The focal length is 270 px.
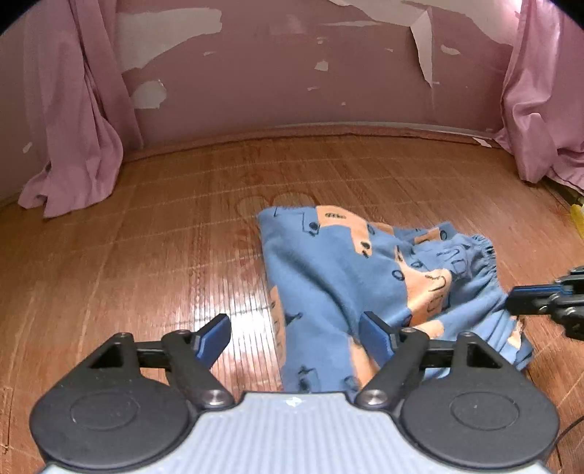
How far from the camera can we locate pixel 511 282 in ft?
0.714

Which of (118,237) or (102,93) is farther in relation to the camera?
(102,93)

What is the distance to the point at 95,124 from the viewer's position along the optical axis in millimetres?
328

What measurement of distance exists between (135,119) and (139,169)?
0.125m

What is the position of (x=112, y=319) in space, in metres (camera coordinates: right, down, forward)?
(-0.149, 0.056, 0.181)

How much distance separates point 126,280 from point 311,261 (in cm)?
16.6

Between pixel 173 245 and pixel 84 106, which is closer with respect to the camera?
pixel 173 245

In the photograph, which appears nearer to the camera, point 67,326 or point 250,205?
point 67,326

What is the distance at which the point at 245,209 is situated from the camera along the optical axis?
0.288m

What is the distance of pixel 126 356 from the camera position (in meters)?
0.071

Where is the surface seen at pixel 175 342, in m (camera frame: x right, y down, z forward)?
(-0.042, 0.032, 0.085)

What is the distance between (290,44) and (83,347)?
1.679ft

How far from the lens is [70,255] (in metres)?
0.228

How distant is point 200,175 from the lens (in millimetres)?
341

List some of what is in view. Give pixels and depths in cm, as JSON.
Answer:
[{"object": "mat", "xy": [146, 226], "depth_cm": 26.5}, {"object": "pink wall", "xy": [277, 73], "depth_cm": 40.7}]

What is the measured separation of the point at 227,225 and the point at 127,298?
0.122m

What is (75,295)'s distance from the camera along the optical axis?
0.191 metres

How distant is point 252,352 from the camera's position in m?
0.173
